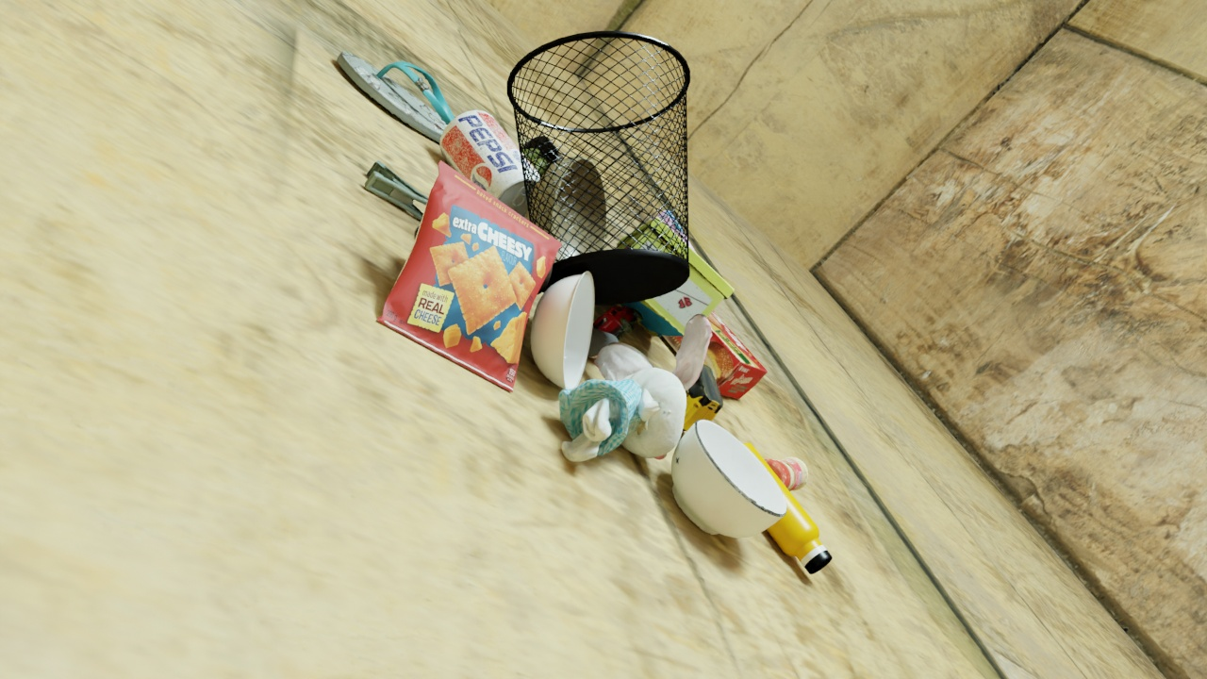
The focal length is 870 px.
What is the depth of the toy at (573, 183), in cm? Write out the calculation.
Opposite edges: (546, 136), (547, 217)
True size ≈ 11.3 cm
Size in the image = √((547 − 546)² + (217 − 136)²) = 81 px
Distance from the camera = focal length × true size / size in the image = 870 × 11.3 / 81 = 121.4 cm
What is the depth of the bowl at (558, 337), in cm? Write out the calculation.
Opposite edges: (575, 274), (561, 388)
True size ≈ 10.2 cm
Size in the image = √((575 − 561)² + (388 − 274)²) = 115 px
Distance from the camera = focal length × true size / size in the image = 870 × 10.2 / 115 = 77.2 cm
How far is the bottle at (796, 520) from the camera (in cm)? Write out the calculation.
Opposite edges: (744, 443), (831, 558)
True size ≈ 14.8 cm
Size in the image = √((831 − 744)² + (558 − 443)²) = 144 px
Distance from the camera = focal length × true size / size in the image = 870 × 14.8 / 144 = 89.4 cm
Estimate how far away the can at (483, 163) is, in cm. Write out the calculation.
Opposite edges: (440, 138), (525, 199)
True size ≈ 12.5 cm
Size in the image = √((525 − 440)² + (199 − 138)²) = 105 px
Distance from the camera = focal length × true size / size in the image = 870 × 12.5 / 105 = 103.6 cm
